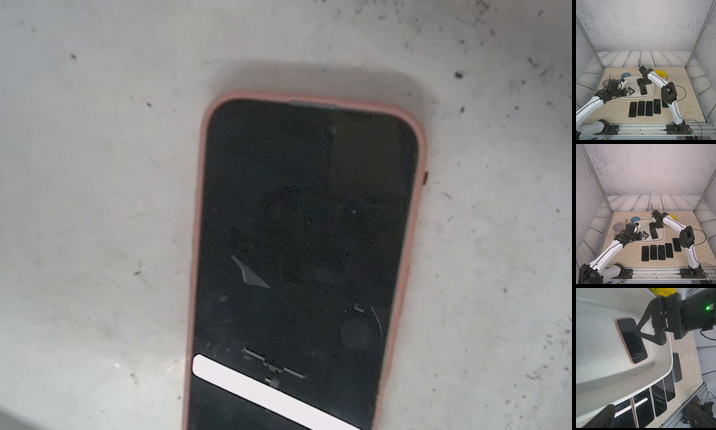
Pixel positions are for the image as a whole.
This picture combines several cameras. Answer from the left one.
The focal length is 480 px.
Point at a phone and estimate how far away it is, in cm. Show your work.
Location: (304, 307)
Edge pixels: (192, 301), (392, 321)
Span in pixels = sqrt((392 - 192)^2 + (321 - 301)^2) = 201 px
Physical span ≈ 7.4 cm
Distance = focal length * physical span / span in pixels = 480 * 7.4 / 201 = 17.7 cm
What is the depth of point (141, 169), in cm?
18.2
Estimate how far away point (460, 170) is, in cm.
15.7
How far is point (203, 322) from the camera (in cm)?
18.7
